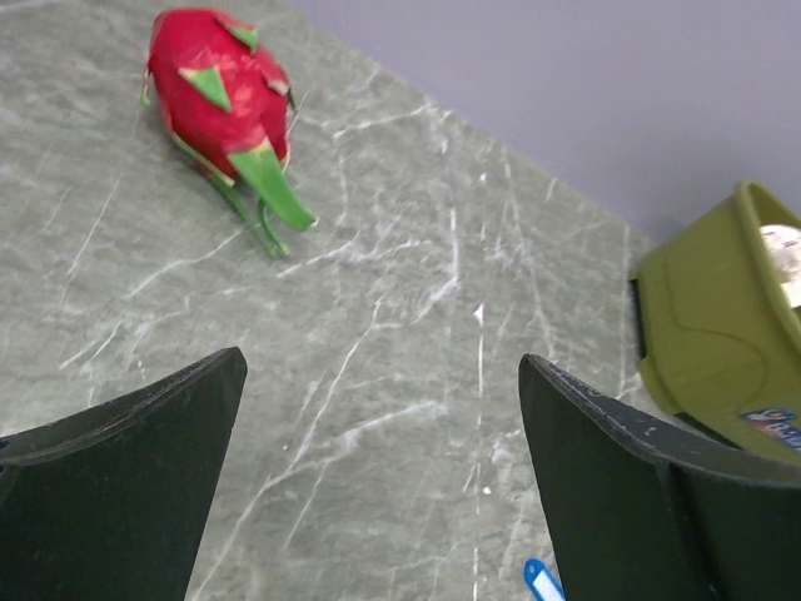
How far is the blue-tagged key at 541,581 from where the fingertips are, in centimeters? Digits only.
30.9
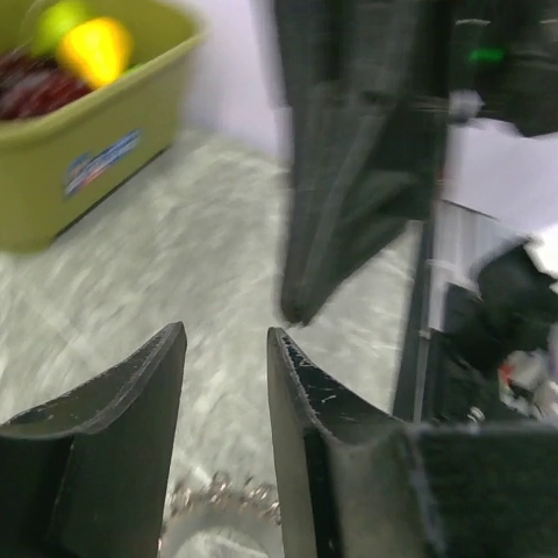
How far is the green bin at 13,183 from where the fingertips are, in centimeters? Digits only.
33.0
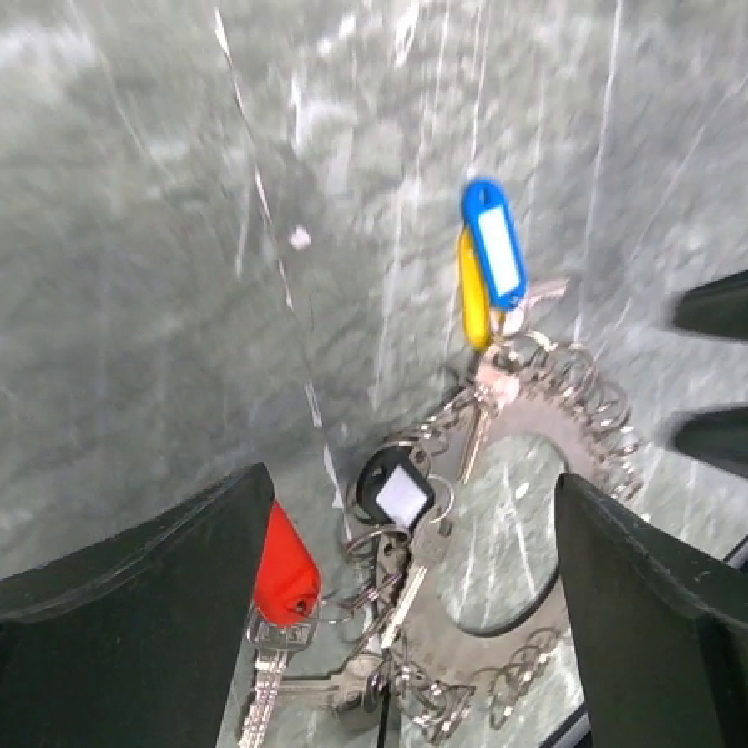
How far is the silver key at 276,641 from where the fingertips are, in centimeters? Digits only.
9.4
